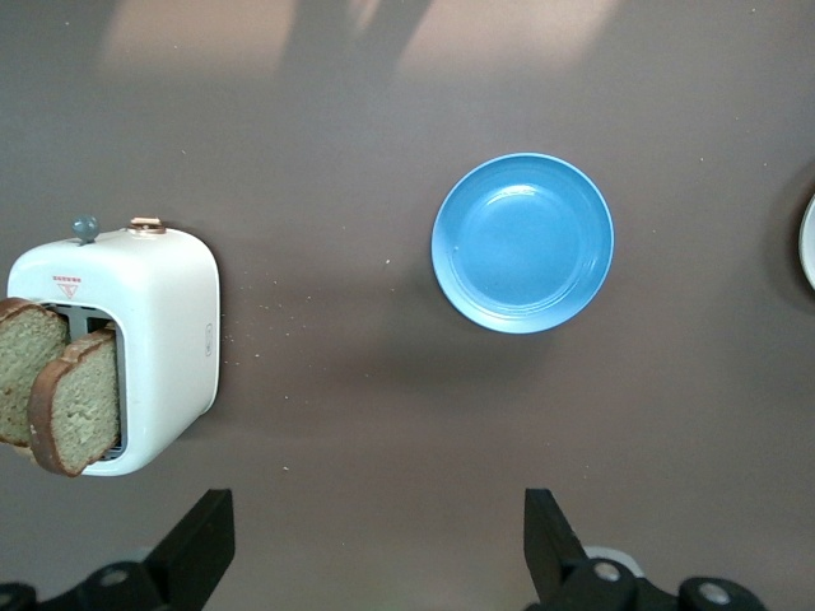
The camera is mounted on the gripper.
closer one (the bread at (x=74, y=393), the blue plate at (x=522, y=248)) = The bread.
depth of the toaster at (x=145, y=276) = 43.4 cm.
the blue plate at (x=522, y=248) span across = 19.7 cm.
